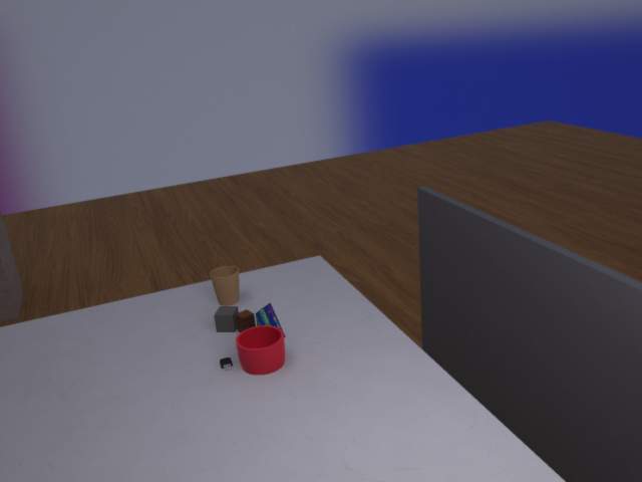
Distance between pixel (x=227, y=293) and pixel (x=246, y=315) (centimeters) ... 12.9 cm
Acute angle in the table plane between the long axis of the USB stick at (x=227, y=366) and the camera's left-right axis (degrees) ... 72°
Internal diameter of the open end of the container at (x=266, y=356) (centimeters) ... 6.9 cm
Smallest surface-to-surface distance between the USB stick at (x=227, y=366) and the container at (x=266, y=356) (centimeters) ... 1.3 cm
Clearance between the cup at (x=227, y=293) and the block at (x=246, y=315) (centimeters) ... 10.1 cm
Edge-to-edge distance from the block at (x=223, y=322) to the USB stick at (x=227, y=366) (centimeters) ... 9.5 cm
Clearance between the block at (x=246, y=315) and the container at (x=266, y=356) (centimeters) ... 6.1 cm
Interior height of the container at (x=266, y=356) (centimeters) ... 4.2 cm
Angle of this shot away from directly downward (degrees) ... 69°
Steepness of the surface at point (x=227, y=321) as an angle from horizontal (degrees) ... 90°
